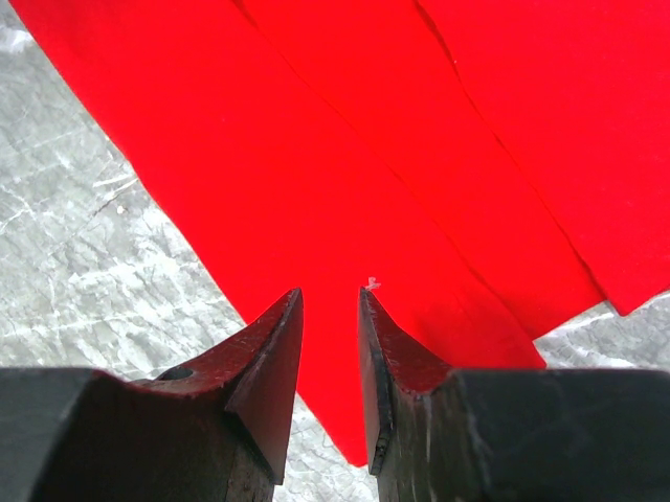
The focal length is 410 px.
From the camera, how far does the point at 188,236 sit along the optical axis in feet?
0.75

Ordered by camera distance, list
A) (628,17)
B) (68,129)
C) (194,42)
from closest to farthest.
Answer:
(628,17) → (194,42) → (68,129)

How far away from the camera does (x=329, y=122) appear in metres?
0.21

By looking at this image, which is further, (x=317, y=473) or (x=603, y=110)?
(x=317, y=473)

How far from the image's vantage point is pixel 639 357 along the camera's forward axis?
19.7cm

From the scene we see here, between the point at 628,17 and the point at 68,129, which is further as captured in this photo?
the point at 68,129

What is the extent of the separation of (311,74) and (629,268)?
0.18 meters

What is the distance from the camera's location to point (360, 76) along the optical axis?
205 mm

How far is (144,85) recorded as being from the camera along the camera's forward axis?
0.23 metres

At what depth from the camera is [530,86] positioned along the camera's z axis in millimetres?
186

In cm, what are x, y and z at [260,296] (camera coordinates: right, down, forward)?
(-4.5, 2.6, 22.6)

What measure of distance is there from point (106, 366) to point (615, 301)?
29.0 cm

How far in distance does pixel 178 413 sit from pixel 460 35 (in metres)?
0.20

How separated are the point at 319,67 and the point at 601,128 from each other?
13.5 centimetres

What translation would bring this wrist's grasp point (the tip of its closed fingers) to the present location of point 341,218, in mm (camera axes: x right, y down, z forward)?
(5, -34, 65)

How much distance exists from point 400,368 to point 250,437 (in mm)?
30

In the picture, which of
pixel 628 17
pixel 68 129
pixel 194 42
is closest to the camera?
pixel 628 17

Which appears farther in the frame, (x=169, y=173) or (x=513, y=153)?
(x=169, y=173)

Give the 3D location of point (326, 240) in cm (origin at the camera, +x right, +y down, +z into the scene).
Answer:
(-0.9, -0.5, 21.7)

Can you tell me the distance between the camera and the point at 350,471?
0.23m

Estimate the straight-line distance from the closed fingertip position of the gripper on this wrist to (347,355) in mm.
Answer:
83

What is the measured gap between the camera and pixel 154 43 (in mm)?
222

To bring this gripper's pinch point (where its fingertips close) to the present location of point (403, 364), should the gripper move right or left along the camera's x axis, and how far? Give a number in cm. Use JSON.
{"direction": "right", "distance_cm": 1.7}

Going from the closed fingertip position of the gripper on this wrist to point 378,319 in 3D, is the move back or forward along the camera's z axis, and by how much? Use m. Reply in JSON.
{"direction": "back", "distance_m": 0.037}

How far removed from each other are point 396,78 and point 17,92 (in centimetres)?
23.3

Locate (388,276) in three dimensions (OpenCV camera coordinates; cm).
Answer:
(2.4, 1.4, 21.3)

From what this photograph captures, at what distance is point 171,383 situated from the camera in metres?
0.07
